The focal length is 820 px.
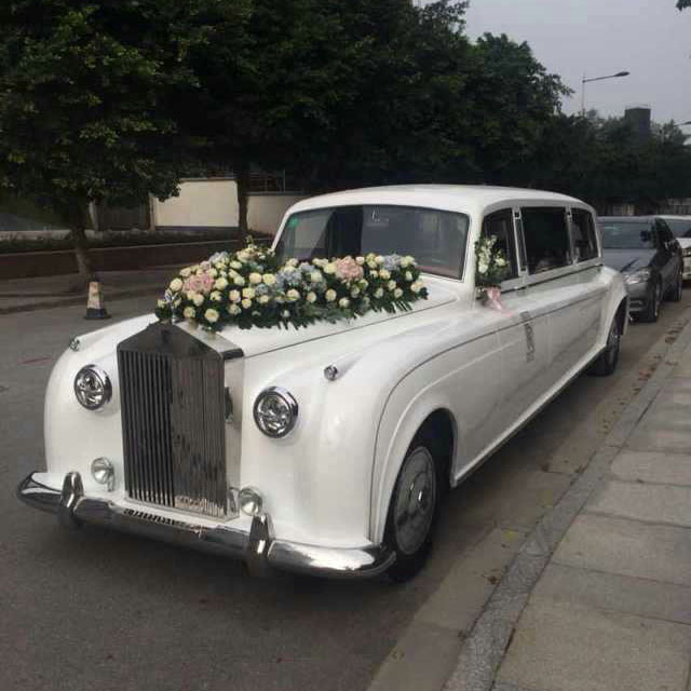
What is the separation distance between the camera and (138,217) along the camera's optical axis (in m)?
32.6

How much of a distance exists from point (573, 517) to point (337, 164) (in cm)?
1865

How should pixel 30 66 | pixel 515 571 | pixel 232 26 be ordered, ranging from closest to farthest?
pixel 515 571
pixel 30 66
pixel 232 26

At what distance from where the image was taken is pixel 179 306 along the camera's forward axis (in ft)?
12.5

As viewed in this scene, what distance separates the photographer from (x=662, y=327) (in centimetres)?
1174

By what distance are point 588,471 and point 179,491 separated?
2.85m

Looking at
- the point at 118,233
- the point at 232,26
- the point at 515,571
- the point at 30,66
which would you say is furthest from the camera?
the point at 118,233

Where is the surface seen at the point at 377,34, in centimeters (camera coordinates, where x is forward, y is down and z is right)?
(2017, -770, 79)

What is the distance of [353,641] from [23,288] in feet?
49.0

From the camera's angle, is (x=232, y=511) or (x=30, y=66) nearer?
(x=232, y=511)

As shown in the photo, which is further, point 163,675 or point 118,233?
point 118,233

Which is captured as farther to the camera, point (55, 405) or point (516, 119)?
point (516, 119)

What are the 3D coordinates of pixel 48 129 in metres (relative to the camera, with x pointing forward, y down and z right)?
(13.14, -3.49, -4.79)

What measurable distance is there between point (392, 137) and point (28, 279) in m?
10.0

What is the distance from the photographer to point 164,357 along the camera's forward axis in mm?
3520

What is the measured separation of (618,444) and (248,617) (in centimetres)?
334

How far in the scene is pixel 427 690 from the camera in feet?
9.87

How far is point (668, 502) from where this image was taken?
4.71 metres

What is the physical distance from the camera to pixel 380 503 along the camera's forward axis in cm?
339

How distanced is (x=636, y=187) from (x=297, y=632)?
4683 centimetres

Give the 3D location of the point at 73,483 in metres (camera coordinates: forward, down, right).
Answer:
(3.74, 0.63, -1.25)

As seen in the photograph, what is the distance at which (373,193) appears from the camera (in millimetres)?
5527

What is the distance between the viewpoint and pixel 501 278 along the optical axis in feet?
16.4
